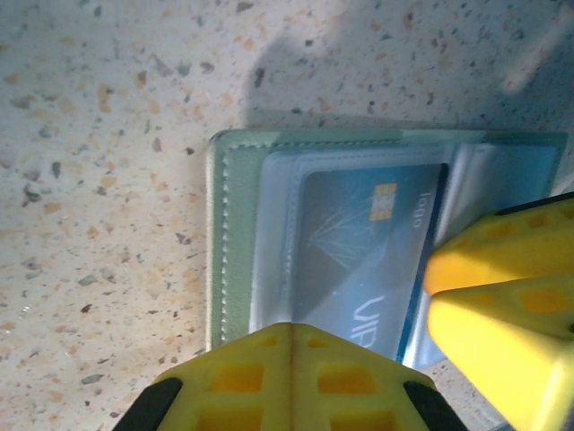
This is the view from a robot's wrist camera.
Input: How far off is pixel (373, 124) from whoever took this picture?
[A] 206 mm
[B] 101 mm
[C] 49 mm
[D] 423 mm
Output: B
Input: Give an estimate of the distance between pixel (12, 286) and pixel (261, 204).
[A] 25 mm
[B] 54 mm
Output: B
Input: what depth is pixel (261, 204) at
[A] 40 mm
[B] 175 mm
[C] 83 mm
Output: C
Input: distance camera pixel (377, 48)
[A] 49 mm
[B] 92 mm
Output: B
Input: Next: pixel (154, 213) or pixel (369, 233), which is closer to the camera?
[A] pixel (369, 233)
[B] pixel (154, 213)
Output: B
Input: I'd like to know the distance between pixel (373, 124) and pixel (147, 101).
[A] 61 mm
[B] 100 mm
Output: A
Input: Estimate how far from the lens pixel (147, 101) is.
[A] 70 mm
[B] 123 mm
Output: A
